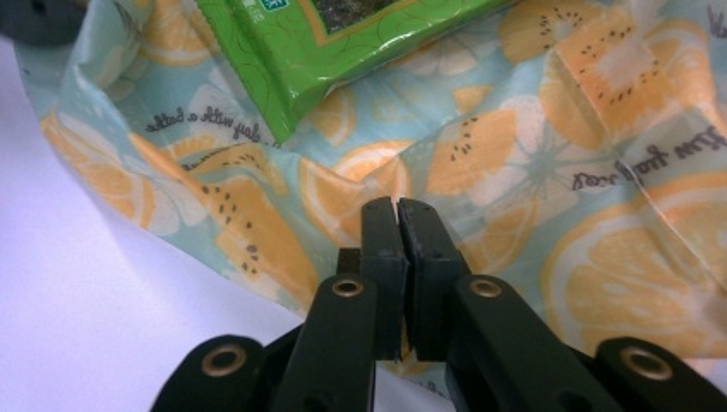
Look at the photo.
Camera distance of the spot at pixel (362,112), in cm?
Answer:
12.5 centimeters from the camera.
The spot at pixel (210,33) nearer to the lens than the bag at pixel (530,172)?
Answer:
No
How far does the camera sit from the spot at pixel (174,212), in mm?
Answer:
Its depth is about 90 millimeters.
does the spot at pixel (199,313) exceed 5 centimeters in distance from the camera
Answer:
Yes
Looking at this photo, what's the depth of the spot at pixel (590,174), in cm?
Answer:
9.6 centimeters or so.
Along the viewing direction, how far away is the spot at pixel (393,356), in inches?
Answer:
3.0 inches from the camera.
